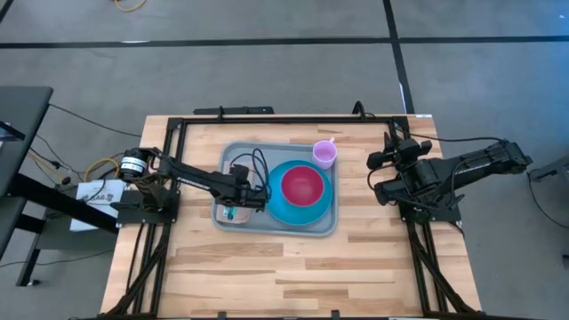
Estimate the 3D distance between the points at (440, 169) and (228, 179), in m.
0.542
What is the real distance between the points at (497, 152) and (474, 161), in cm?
5.9
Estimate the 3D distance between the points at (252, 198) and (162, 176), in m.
0.262
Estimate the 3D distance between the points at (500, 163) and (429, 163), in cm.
16.4
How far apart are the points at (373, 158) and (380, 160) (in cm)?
2.2
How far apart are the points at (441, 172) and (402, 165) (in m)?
0.106
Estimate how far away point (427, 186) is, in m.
0.686
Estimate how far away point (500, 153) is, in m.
0.679
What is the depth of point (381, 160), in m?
0.793
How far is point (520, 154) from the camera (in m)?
0.719
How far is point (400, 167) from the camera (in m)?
0.782
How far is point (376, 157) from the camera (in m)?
0.790
